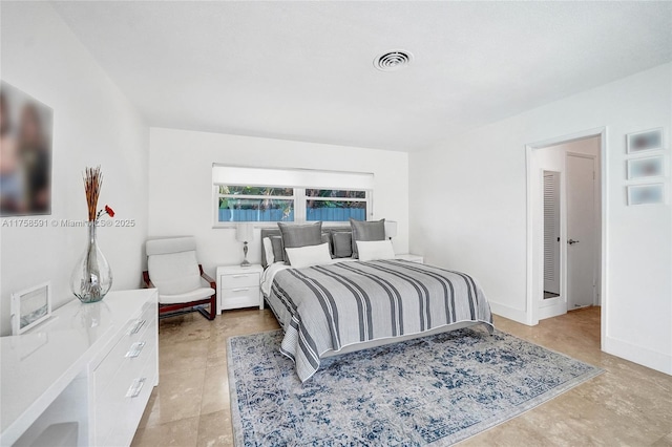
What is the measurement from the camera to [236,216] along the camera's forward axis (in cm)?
446

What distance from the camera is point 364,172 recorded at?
205 inches

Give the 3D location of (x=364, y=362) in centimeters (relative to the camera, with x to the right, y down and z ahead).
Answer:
(25, 122, 253)

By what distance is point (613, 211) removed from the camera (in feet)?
8.82

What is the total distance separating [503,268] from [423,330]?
5.73 ft

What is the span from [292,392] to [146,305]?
1.16 metres

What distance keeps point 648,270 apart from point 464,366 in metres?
1.80

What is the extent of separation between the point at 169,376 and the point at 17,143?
6.10 ft

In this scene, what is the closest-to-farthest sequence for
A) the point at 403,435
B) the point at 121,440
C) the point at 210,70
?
the point at 121,440 < the point at 403,435 < the point at 210,70

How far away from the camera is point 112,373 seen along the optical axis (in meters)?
1.31

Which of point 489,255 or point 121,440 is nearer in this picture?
point 121,440

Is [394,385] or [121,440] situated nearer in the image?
[121,440]

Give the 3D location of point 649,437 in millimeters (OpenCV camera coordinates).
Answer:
(1818, 1239, 1667)

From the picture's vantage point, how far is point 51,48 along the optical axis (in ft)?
5.54

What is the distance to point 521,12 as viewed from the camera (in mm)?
1739

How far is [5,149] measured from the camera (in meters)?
1.27

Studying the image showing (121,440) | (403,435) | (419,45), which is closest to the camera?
(121,440)

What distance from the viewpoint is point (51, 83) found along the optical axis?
167 centimetres

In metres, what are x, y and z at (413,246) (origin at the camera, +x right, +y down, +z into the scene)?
(1.47, 0.43, 5.47)

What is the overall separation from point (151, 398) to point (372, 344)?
5.57 ft

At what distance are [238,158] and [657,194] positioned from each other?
4.69 metres

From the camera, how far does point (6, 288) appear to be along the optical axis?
133 cm

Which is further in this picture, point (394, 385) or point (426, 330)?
point (426, 330)
